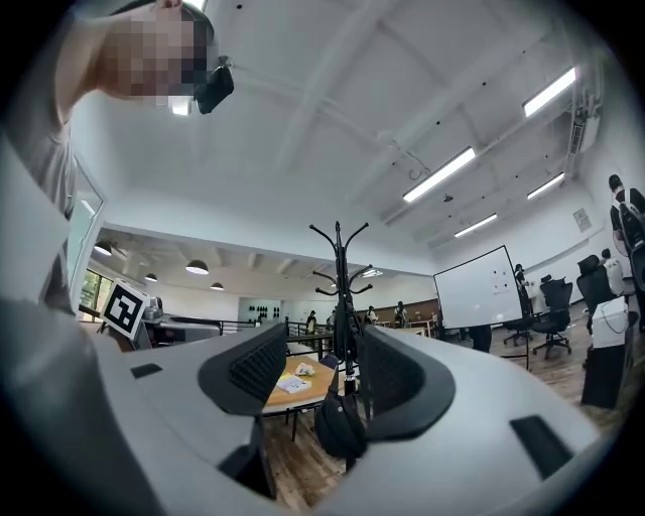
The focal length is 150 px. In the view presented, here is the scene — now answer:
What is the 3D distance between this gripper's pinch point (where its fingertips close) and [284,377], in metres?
1.261

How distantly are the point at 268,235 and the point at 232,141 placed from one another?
163.2 centimetres

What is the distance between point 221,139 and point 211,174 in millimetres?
587

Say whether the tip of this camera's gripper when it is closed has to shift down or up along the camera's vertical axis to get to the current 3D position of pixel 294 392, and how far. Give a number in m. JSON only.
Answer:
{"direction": "down", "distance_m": 0.817}

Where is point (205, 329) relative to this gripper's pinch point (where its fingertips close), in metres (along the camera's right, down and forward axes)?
(-0.178, 0.064, 0.084)

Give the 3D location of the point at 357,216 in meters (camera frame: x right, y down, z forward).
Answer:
(0.752, -0.830, 3.195)

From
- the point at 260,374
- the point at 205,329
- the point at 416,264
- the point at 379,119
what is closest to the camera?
the point at 260,374

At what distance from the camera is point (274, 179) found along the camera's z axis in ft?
8.283

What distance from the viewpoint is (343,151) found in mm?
2196

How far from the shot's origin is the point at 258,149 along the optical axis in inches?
81.43

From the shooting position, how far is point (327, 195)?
2985 mm

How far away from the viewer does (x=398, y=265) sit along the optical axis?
10.936 feet

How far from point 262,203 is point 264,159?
794 mm

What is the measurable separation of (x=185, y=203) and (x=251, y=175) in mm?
1155

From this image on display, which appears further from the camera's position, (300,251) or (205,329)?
(300,251)

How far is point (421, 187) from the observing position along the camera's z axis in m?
1.813

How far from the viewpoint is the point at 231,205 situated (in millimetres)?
2007

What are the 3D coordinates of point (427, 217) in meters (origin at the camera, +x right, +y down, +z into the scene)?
(2.660, -0.945, 3.351)

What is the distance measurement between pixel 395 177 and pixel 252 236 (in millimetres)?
2699

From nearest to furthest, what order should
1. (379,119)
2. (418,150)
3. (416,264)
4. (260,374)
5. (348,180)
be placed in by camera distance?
1. (260,374)
2. (379,119)
3. (418,150)
4. (348,180)
5. (416,264)

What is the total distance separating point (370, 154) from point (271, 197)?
1.796 metres

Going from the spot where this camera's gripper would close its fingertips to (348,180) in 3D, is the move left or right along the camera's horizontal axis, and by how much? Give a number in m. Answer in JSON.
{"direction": "right", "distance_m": 0.499}

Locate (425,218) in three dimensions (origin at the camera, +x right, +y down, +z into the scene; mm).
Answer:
(2624, -924, 3390)

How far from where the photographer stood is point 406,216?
3393mm

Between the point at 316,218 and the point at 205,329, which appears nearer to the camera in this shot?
the point at 205,329

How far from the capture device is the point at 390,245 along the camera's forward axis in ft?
11.272

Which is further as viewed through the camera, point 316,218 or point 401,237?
point 401,237
